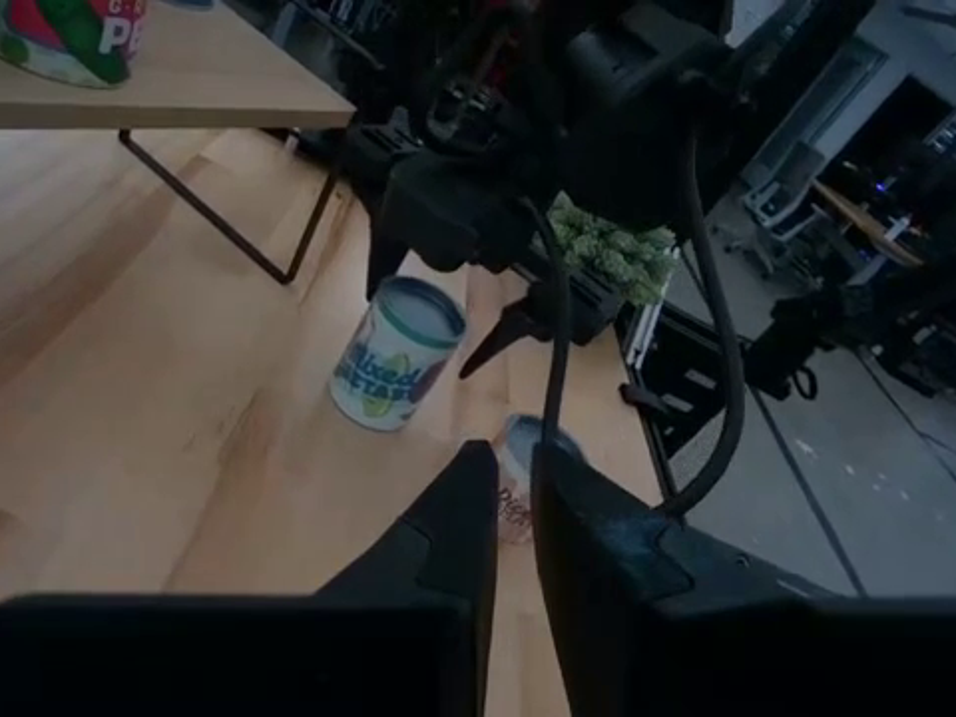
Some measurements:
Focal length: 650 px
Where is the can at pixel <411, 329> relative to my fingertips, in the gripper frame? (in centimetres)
left 4.2, then down 5.8, then forward 27.4
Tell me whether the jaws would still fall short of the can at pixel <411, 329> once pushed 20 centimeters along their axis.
yes
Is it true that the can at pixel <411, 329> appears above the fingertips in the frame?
yes
